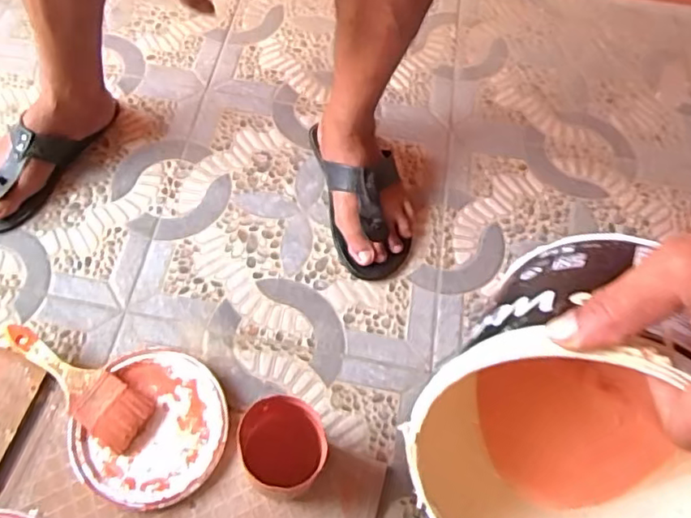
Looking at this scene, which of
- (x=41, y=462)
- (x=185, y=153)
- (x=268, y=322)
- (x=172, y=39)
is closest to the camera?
(x=41, y=462)

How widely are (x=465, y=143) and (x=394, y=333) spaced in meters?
0.337

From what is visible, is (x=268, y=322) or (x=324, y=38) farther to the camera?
(x=324, y=38)

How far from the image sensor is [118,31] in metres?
0.939

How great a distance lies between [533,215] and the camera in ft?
2.846

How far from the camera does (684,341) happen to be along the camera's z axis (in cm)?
31.1

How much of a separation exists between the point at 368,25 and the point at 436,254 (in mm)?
338

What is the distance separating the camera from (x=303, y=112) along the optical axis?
0.915 meters

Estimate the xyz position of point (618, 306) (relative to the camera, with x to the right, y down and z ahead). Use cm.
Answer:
(12.2, 2.1, 28.0)

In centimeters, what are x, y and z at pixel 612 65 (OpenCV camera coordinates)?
(45.1, -33.4, 103.2)

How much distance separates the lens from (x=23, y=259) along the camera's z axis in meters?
0.750

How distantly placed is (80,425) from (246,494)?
0.206 meters

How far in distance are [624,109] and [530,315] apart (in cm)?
76.5

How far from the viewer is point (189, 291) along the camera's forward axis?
0.759 metres

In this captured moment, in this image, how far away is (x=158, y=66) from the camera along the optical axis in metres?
0.927

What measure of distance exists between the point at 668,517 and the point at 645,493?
0.082 ft

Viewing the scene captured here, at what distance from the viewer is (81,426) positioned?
2.132ft

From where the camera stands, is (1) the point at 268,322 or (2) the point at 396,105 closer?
(1) the point at 268,322

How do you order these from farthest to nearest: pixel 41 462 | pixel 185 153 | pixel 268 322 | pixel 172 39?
pixel 172 39 → pixel 185 153 → pixel 268 322 → pixel 41 462

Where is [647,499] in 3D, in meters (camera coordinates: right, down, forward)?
(0.203, 0.163, 0.428)

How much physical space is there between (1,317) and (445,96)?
2.433ft

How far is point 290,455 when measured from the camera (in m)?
0.564

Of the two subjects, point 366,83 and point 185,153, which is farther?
point 185,153
